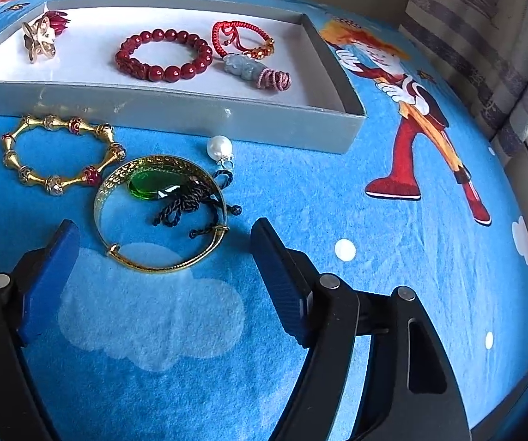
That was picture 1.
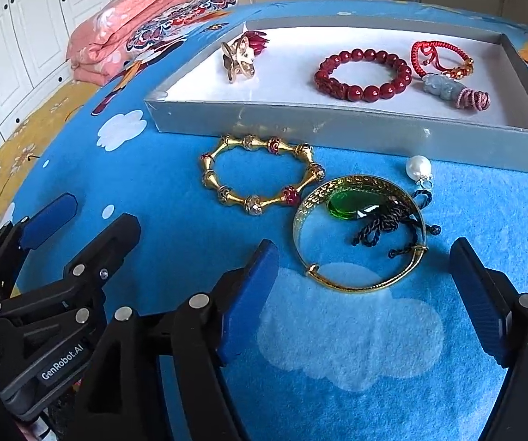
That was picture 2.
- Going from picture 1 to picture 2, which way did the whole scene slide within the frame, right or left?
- Right
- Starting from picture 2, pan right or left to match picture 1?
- Right
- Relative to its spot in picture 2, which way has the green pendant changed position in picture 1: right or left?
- Left
